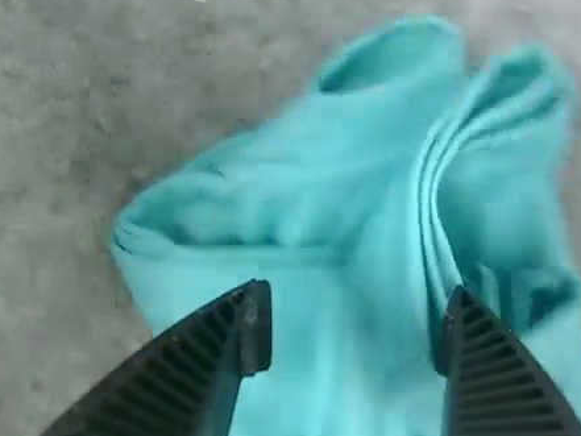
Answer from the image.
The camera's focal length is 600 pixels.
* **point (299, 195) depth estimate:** 16 centimeters.
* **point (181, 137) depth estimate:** 19 centimeters.
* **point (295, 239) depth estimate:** 17 centimeters.
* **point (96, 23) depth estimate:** 18 centimeters.
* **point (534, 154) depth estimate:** 17 centimeters.
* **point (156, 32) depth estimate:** 18 centimeters.
